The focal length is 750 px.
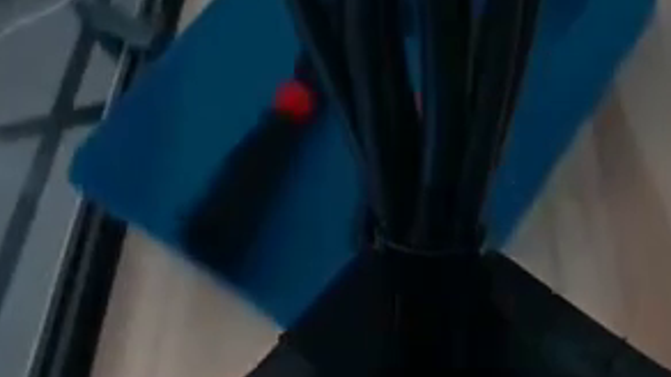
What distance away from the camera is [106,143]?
1.166 ft

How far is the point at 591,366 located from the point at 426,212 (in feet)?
0.101

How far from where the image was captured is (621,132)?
0.326 meters

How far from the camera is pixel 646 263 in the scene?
0.951 ft

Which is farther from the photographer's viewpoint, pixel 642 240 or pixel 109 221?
pixel 109 221

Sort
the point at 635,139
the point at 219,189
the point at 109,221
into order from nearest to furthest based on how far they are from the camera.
the point at 635,139
the point at 219,189
the point at 109,221

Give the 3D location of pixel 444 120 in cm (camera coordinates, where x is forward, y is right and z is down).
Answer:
(8.9, 1.3, -0.8)

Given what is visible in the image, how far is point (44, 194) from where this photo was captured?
190.7 centimetres

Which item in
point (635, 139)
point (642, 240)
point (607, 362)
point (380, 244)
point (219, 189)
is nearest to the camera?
point (607, 362)

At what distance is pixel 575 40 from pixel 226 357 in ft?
0.675

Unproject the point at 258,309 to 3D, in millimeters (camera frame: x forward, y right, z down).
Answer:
(338, -34, 54)

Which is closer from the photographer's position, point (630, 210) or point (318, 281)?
point (630, 210)

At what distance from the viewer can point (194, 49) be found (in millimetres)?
376

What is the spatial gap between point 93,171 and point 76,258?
0.064 metres

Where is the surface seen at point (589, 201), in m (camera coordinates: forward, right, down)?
(0.314, 0.109, 0.005)

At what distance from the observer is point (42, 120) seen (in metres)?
2.099

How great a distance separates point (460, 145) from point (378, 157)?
0.012m

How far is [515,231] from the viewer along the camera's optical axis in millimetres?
320

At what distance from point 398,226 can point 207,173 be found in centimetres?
31.0

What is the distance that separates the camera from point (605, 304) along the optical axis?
0.287m

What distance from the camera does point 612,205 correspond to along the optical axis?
1.012ft

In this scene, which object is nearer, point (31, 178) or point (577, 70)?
point (577, 70)
